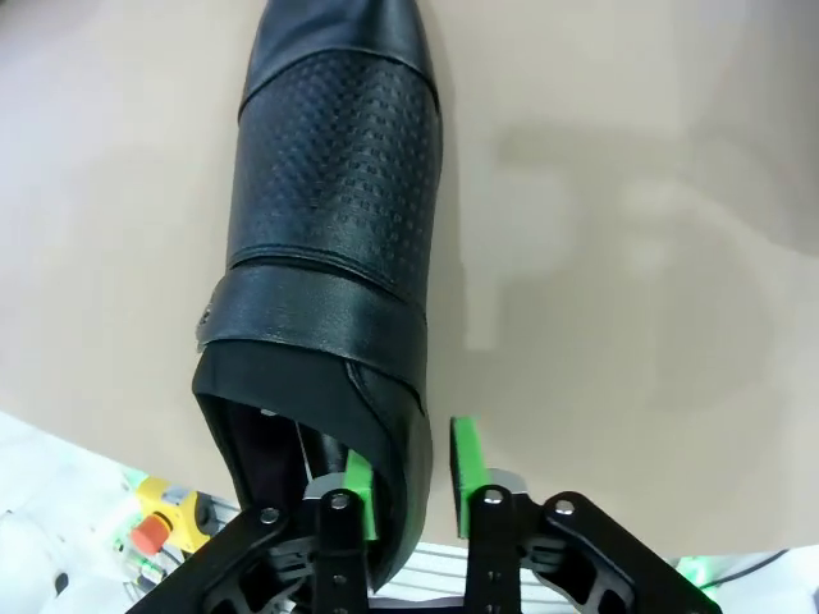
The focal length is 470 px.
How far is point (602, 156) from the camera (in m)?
0.169
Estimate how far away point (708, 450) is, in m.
0.196
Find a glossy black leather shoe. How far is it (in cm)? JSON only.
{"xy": [314, 325], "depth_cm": 11.9}
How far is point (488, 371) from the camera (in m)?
0.209
